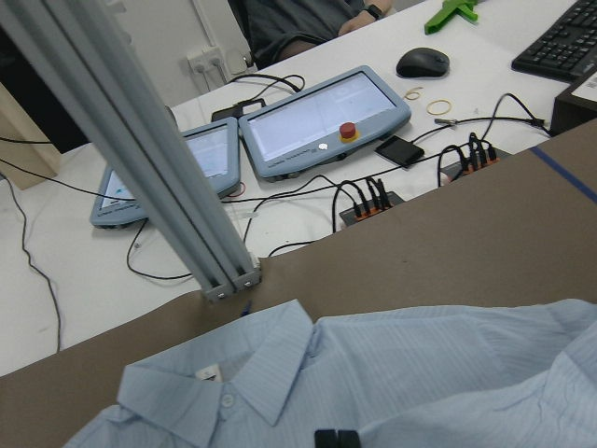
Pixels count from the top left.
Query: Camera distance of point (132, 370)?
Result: 46.3 cm
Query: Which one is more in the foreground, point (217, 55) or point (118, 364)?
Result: Point (118, 364)
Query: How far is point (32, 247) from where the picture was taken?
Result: 84.6 cm
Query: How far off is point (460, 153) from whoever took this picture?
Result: 62.4 cm
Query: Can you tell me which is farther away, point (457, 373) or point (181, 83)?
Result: Point (181, 83)
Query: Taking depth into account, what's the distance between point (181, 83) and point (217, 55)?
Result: 23.8 cm
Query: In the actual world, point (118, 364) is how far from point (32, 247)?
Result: 50.2 cm
